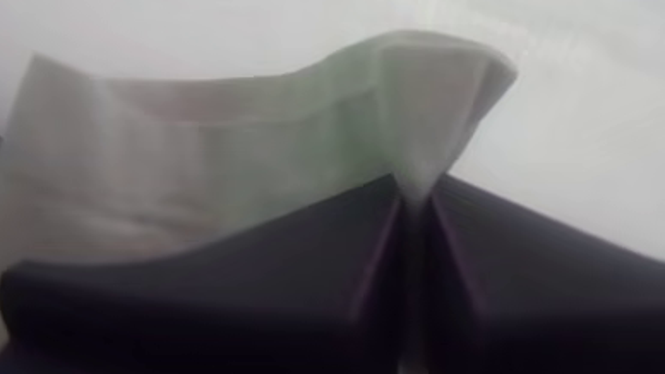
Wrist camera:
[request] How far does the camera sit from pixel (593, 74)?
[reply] 28.6 centimeters
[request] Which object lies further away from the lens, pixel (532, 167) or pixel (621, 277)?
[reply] pixel (532, 167)
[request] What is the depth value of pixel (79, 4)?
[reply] 31.2 centimeters
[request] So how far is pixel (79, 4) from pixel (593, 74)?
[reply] 29.3 centimeters
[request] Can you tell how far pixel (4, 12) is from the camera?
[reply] 30.1 centimeters
